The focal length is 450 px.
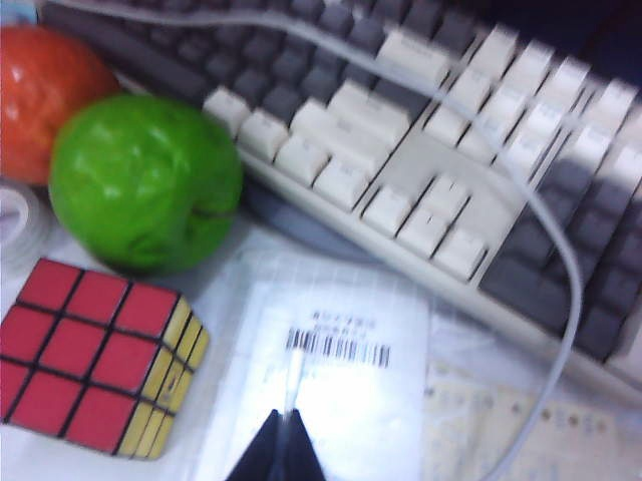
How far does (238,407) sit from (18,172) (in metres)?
0.150

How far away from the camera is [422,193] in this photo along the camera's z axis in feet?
0.719

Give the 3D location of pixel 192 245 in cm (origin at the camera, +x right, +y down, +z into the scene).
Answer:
(-6.0, 0.3, 20.5)

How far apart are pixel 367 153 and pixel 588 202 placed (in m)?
0.103

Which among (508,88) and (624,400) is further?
(508,88)

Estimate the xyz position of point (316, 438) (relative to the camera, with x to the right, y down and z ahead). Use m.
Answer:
(-0.004, 0.085, 0.194)

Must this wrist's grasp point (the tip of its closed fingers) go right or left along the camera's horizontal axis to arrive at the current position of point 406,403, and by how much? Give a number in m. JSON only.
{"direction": "right", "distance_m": 0.044}

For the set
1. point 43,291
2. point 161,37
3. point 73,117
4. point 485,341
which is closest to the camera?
point 43,291

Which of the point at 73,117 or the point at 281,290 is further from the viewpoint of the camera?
the point at 281,290

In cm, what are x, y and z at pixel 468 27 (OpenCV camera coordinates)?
(7.6, -11.3, 24.6)

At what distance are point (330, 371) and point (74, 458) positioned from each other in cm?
11.6

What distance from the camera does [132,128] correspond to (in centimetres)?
18.0

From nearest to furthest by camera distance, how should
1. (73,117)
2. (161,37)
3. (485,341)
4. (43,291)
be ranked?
(43,291), (73,117), (485,341), (161,37)

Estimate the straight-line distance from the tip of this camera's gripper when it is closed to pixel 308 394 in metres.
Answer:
0.112

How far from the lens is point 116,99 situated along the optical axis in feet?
0.634

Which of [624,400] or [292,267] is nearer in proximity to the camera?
[624,400]

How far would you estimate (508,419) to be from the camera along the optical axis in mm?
200

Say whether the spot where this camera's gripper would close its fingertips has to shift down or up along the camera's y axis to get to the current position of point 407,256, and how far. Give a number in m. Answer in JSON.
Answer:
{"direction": "up", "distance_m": 0.029}

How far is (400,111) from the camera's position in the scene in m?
0.233

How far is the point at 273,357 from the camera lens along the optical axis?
0.211 m

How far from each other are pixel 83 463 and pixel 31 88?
0.535 feet

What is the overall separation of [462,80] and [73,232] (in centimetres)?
19.6

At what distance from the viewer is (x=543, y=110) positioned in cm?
22.5

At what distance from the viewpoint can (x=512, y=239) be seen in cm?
20.6

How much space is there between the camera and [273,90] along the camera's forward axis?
0.782 ft

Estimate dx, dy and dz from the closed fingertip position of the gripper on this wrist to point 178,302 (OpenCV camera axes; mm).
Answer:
(-47, -13, 76)

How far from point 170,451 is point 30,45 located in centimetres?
18.9
